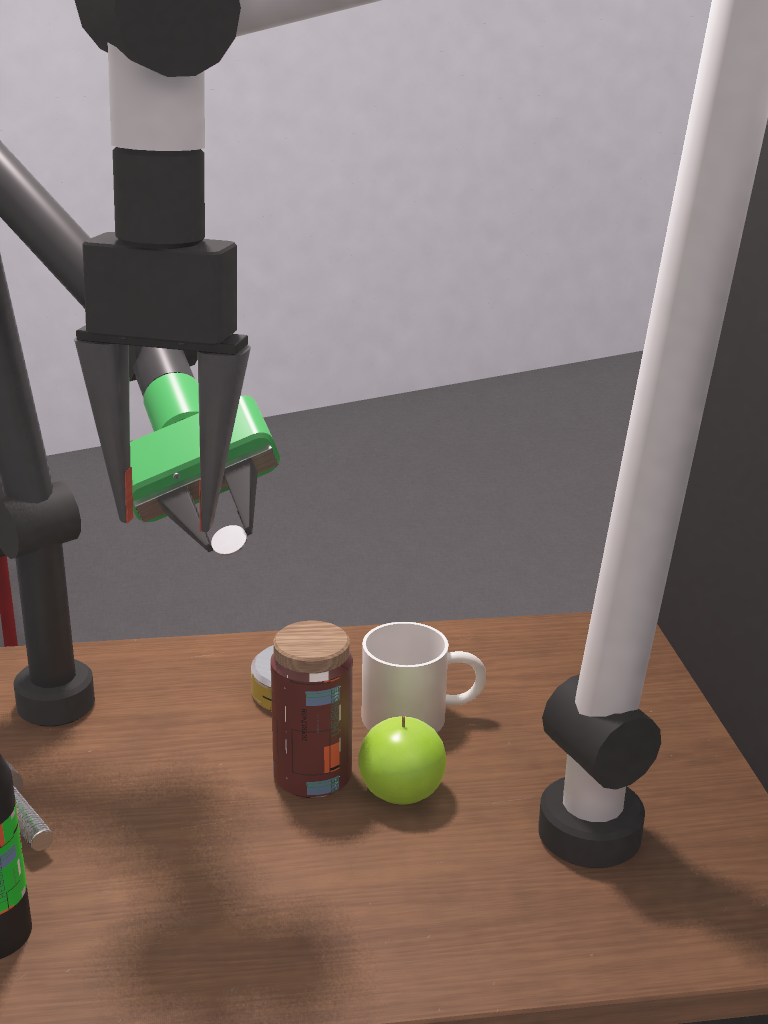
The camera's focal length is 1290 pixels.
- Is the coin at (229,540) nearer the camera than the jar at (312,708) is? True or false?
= True.
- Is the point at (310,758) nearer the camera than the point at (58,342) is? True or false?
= True.
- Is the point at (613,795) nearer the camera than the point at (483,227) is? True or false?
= True.
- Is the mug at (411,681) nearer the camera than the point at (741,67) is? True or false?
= False.
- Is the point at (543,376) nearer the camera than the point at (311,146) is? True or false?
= False.
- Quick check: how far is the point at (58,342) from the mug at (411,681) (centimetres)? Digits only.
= 268.6
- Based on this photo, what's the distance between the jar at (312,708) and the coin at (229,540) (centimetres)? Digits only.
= 23.0
